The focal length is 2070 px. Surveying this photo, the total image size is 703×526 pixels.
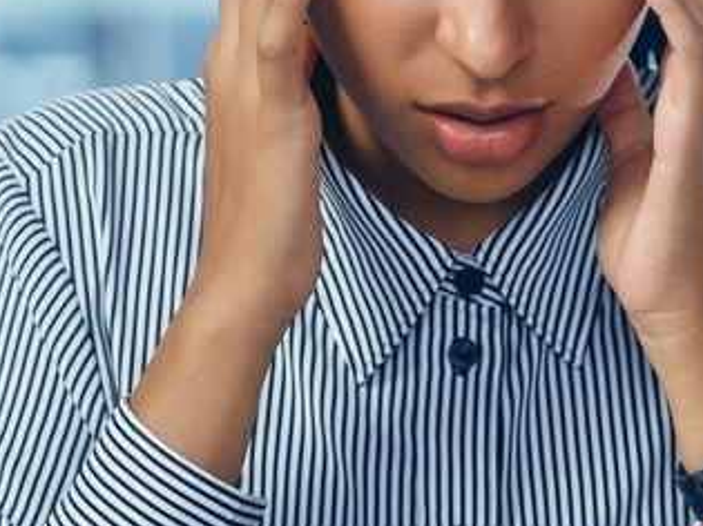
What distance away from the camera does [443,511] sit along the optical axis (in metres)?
1.35

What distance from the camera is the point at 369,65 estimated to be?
1.27m

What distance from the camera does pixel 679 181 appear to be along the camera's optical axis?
129cm

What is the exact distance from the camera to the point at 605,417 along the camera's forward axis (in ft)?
4.55

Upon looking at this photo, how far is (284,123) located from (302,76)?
4 cm

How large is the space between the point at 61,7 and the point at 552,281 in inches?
180

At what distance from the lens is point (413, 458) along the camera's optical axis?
1367mm

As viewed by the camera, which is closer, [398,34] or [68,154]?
[398,34]

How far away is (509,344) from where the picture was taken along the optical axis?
140 centimetres

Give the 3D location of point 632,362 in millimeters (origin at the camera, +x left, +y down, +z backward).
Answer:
(-191, 68, -1407)

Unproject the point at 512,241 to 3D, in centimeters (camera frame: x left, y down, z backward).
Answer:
(-11, -1, -141)

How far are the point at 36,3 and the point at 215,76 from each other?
4.57 meters

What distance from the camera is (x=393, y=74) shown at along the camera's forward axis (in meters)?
1.26

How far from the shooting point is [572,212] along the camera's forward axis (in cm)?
143

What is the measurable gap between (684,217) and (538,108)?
0.12m

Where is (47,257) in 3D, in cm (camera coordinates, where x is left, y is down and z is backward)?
(21, 0, -142)

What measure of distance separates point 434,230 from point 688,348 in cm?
24

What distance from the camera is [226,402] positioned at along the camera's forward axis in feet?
4.07

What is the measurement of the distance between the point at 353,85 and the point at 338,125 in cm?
14
